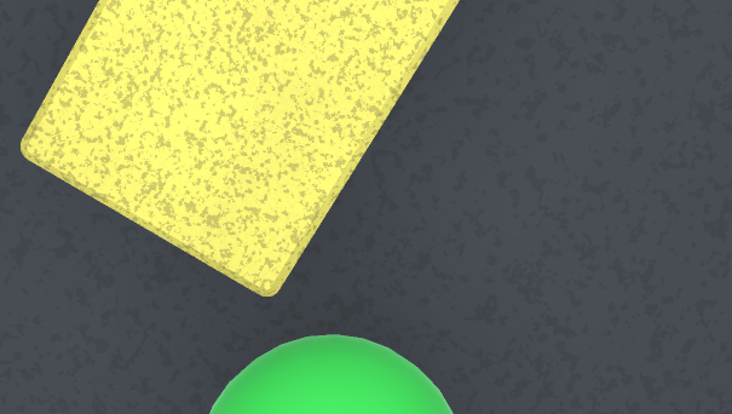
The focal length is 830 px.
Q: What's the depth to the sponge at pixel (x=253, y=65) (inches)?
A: Looks like 6.4 inches.
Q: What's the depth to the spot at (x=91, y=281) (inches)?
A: Looks like 7.6 inches.
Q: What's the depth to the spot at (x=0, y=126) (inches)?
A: Looks like 7.3 inches.
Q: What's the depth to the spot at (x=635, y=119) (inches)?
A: Looks like 7.6 inches.
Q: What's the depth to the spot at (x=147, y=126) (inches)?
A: Looks like 6.4 inches.
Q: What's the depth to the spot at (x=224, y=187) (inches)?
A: Looks like 6.5 inches.
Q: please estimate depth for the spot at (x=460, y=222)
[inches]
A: 7.7 inches, roughly.
